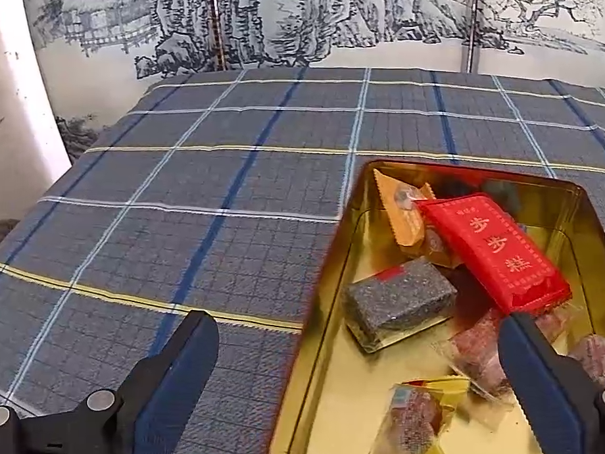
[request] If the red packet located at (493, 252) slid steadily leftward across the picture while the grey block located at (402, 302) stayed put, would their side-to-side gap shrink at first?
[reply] Yes
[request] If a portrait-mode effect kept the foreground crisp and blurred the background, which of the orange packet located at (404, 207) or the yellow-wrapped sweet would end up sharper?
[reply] The yellow-wrapped sweet
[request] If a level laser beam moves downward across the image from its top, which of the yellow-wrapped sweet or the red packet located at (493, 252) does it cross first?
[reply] The red packet
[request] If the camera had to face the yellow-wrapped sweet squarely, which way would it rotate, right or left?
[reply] Right
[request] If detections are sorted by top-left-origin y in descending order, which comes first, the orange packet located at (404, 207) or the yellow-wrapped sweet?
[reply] The yellow-wrapped sweet
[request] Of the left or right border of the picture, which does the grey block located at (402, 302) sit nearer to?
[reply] Right
